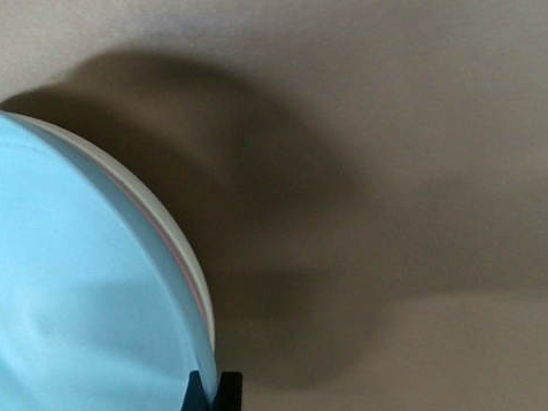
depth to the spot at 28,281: 0.20 m.
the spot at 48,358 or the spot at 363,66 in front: The spot at 363,66.
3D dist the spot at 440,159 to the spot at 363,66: 0.04 m.
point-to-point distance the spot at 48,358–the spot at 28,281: 0.04 m.
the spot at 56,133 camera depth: 0.15 m.
